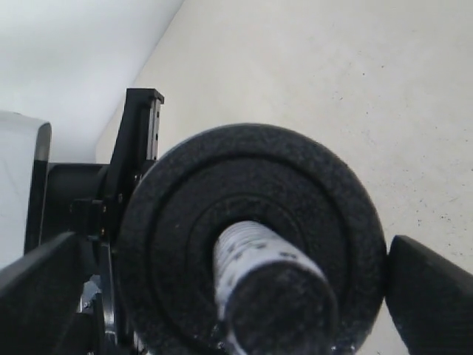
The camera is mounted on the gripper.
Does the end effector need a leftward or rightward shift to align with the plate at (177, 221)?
Left
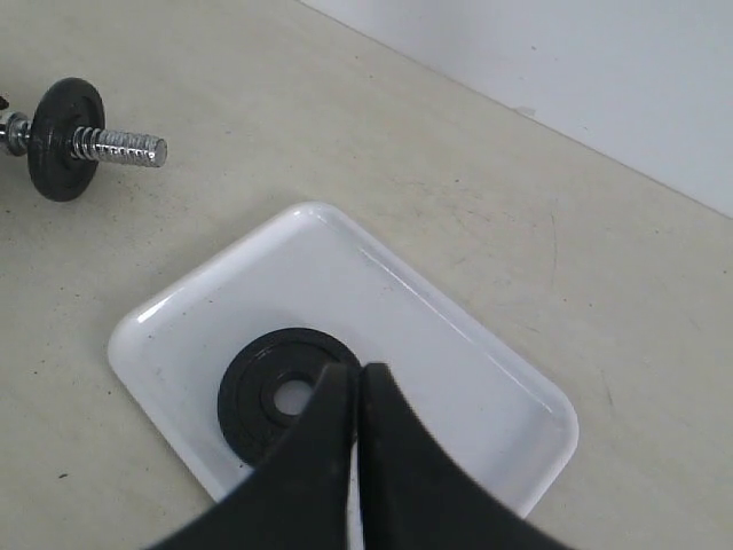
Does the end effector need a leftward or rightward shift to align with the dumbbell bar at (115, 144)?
Left
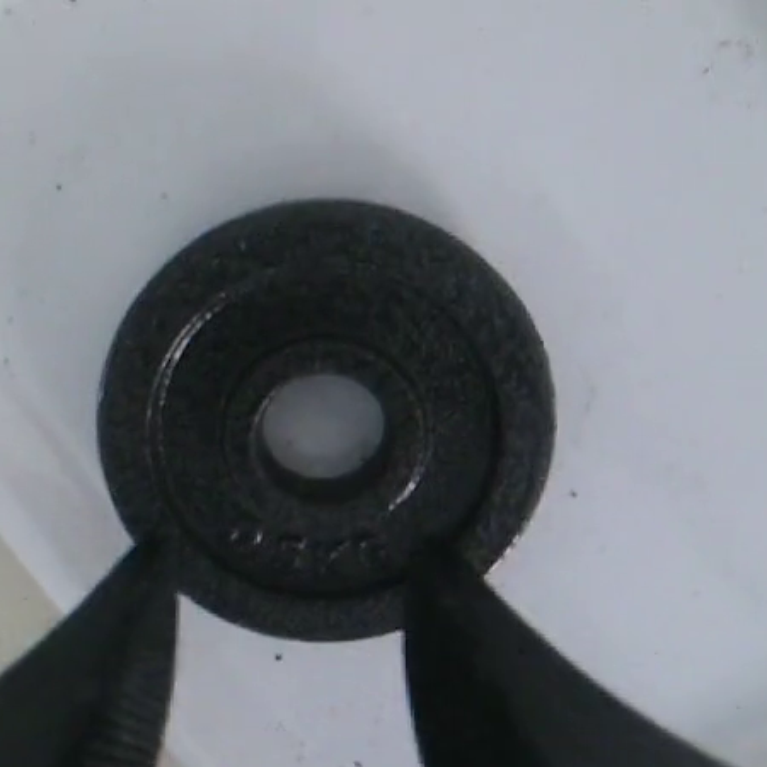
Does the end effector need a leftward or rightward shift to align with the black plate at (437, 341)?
Right
